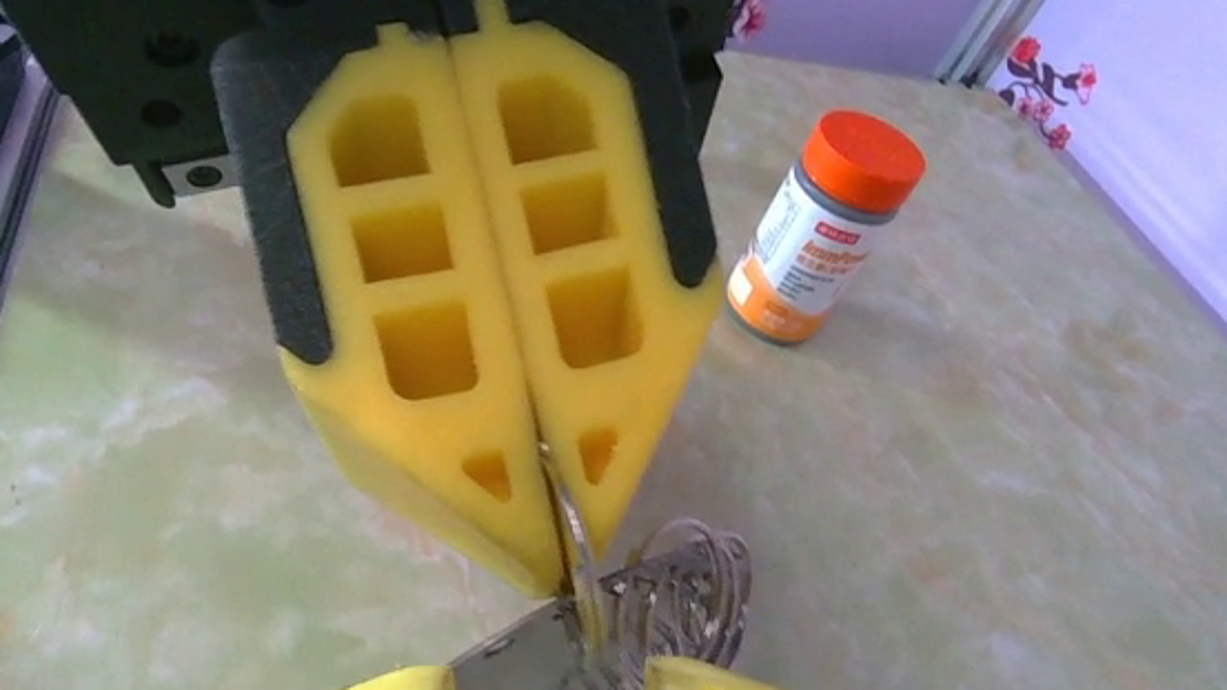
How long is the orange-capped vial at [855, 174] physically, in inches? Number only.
4.5

